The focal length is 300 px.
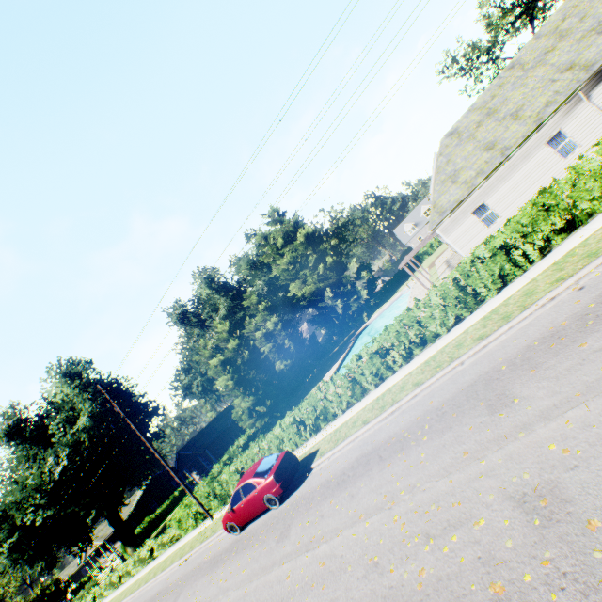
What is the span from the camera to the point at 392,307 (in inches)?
1623

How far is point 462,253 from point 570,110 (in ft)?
29.8

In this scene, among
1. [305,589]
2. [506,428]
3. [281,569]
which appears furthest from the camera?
[281,569]

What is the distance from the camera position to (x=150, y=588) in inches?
731

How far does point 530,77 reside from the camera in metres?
19.0

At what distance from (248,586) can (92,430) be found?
99.4 feet

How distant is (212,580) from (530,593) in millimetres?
12506

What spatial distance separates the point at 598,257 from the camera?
26.1 ft

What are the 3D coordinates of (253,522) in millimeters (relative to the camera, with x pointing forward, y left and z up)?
(13234, 2089, -9740)

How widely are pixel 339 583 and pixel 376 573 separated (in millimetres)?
1090

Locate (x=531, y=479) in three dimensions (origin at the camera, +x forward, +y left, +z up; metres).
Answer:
(4.60, -3.53, -2.72)

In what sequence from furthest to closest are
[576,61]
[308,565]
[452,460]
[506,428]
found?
[576,61]
[308,565]
[452,460]
[506,428]

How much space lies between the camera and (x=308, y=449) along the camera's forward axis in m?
15.2

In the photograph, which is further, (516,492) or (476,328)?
(476,328)

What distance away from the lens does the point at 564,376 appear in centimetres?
572

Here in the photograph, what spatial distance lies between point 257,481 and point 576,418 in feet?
37.5

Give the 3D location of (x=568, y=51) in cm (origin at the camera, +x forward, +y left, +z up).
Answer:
(1750, -1556, 1452)

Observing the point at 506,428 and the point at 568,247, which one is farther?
the point at 568,247

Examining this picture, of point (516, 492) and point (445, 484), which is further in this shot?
point (445, 484)

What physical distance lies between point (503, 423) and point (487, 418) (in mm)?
523

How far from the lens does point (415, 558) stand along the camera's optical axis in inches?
202

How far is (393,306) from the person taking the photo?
41125mm

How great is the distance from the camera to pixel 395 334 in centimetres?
1357
